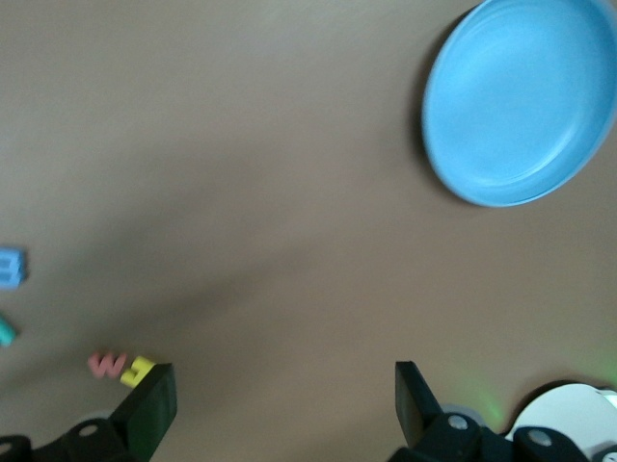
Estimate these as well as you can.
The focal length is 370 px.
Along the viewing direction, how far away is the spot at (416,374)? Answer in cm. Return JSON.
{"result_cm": 13.5}

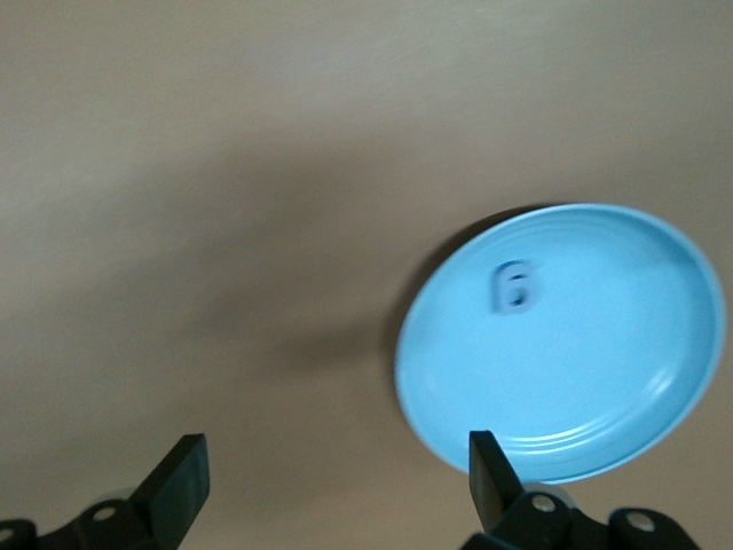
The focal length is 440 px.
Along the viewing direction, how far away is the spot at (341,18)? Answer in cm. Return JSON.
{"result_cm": 22.4}

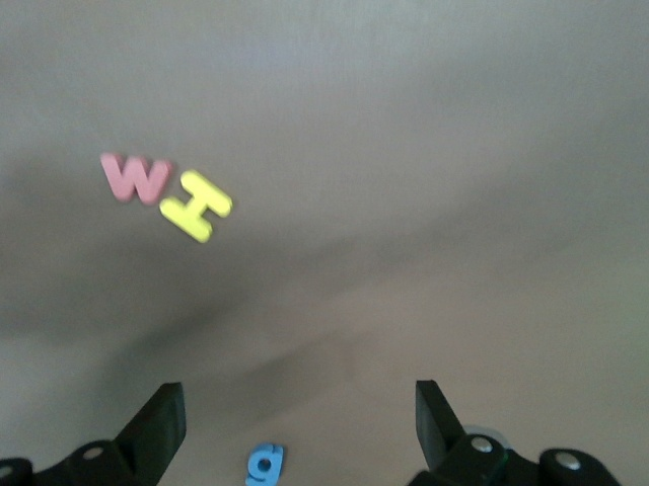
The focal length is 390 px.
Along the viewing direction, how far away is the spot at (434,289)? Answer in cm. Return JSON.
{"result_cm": 26.1}

